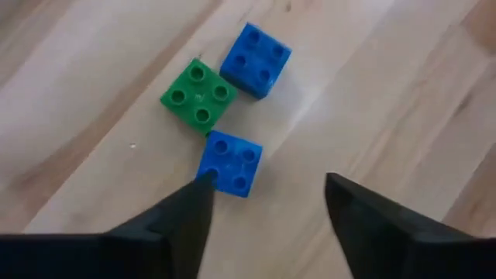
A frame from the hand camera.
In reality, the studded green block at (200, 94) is 3cm wide.
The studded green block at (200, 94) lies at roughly 14cm from the camera.
